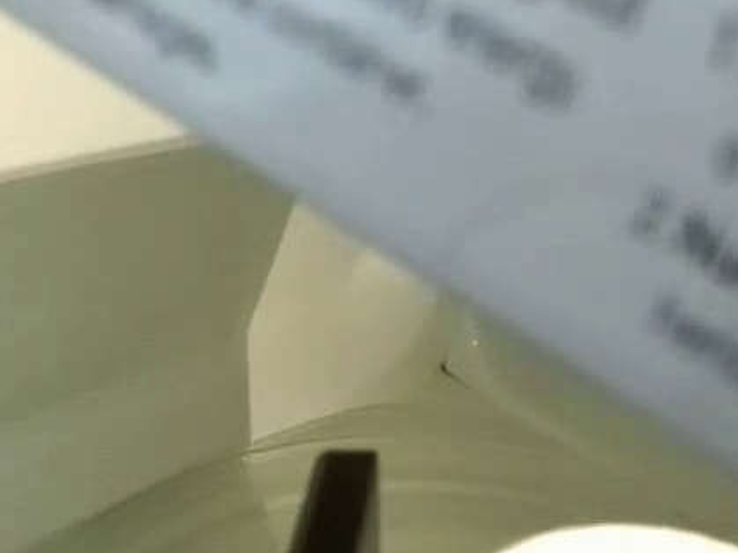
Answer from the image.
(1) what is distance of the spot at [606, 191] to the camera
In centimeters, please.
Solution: 7 centimeters
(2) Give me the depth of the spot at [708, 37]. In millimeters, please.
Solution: 61 millimeters
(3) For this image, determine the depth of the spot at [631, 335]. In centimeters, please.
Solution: 7 centimeters
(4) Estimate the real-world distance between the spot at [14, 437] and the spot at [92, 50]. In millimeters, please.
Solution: 225 millimeters
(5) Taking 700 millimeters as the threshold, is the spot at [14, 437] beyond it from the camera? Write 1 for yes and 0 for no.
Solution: 0
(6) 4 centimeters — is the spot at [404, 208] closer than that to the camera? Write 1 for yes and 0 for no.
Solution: 0
